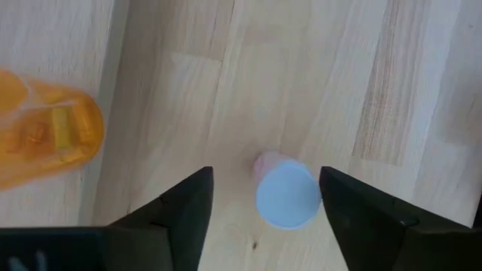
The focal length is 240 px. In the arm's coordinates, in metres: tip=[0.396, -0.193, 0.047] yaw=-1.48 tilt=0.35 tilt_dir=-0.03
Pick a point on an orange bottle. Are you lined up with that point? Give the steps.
Orange bottle: at (45, 139)
Where the gripper would land: (265, 180)
Gap right in the image: about -0.087 m
Gap up in the image: about 0.019 m
Image right, in the arm's axes = (cos(yaw), sin(yaw)) = (cos(-1.48), sin(-1.48)) = (0.091, -0.996)
Image up, in the arm's axes = (-sin(yaw), cos(yaw)) = (0.996, 0.091)
Move = gap right * image right + gap up * image up = -0.087 * (0.091, -0.996) + 0.019 * (0.996, 0.091) = (0.011, 0.088) m
Goal = tip + move = (0.396, -0.193) + (0.011, 0.088) = (0.407, -0.105) m
Length of the move = sqrt(0.011^2 + 0.088^2) = 0.089 m
Lined up (within 0.02 m)? 0.089 >= 0.02, so no
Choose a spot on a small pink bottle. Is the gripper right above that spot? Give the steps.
Small pink bottle: at (286, 193)
Where the gripper would land: (265, 180)
Gap right in the image: about 0.007 m
Gap up in the image: about -0.004 m
Image right, in the arm's axes = (cos(yaw), sin(yaw)) = (cos(-1.48), sin(-1.48)) = (0.091, -0.996)
Image up, in the arm's axes = (-sin(yaw), cos(yaw)) = (0.996, 0.091)
Move = gap right * image right + gap up * image up = 0.007 * (0.091, -0.996) + (-0.004) * (0.996, 0.091) = (-0.003, -0.007) m
Goal = tip + move = (0.396, -0.193) + (-0.003, -0.007) = (0.393, -0.200) m
Length of the move = sqrt((-0.003)^2 + (-0.007)^2) = 0.008 m
Lined up (within 0.02 m)? 0.008 < 0.02, so yes
